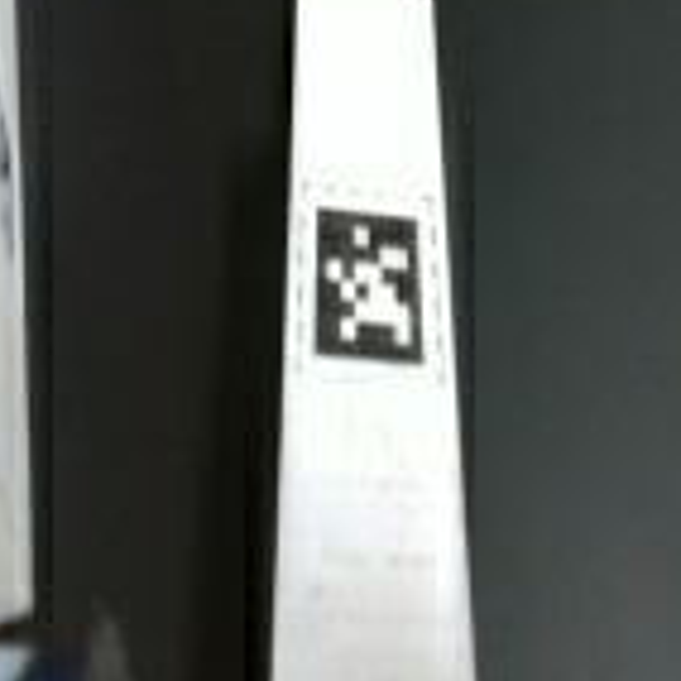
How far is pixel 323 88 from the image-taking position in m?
0.149

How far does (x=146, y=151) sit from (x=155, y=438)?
4.5cm

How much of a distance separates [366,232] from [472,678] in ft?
0.165

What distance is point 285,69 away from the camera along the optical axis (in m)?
0.194

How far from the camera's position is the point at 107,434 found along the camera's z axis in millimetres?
154

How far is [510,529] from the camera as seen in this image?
6.04 inches

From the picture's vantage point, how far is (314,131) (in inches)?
5.70

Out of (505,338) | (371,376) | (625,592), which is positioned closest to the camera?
(371,376)

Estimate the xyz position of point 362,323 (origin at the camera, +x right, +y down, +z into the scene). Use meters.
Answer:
(0.004, -0.002, 0.130)

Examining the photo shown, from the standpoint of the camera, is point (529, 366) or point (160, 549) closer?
point (160, 549)

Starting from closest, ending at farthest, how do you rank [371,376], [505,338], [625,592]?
[371,376] < [625,592] < [505,338]

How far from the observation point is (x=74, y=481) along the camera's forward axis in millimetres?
150

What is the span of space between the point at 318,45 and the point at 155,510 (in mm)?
60

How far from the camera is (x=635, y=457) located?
162 mm

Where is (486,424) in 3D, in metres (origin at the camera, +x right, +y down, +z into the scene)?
(0.032, 0.010, 0.162)

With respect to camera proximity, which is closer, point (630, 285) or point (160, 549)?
point (160, 549)

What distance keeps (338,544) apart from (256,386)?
0.164 feet

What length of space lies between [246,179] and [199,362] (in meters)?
0.031

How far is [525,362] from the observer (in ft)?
0.553

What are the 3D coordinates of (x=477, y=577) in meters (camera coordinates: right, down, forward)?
(0.027, 0.027, 0.149)

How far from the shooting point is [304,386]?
0.125 m

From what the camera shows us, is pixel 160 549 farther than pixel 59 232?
No

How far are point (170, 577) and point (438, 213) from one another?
0.063 metres
